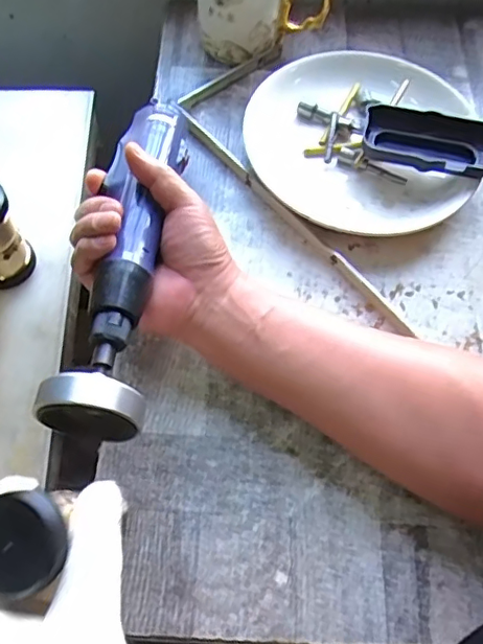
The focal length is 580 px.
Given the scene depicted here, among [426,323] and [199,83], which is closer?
[426,323]

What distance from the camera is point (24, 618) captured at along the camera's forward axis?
0.257m

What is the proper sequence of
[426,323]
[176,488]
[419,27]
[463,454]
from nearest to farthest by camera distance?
[463,454], [176,488], [426,323], [419,27]

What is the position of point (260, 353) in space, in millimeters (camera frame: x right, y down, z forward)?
(13, 20, 381)

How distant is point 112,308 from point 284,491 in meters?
0.168

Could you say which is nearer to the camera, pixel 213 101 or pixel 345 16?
pixel 213 101

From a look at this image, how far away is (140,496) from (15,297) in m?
0.184

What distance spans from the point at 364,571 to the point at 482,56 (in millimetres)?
505

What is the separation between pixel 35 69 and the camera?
679mm

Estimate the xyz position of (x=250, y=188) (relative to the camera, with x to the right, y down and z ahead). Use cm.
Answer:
(0.8, -11.7, 50.2)

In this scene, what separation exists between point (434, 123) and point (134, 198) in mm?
266

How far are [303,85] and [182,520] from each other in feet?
1.252

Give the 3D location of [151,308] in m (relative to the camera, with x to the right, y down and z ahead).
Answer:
(-0.061, -0.009, 0.391)

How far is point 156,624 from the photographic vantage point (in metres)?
0.358

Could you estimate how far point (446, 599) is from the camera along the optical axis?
371 millimetres

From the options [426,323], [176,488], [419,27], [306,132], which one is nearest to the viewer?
[176,488]

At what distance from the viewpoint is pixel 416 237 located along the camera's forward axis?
0.484 m

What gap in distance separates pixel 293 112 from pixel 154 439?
0.317 meters

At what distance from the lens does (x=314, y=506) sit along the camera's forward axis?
0.391 metres

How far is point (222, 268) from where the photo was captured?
39.3cm

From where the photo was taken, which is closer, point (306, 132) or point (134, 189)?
point (134, 189)

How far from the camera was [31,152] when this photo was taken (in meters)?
0.513

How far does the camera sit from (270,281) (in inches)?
18.26
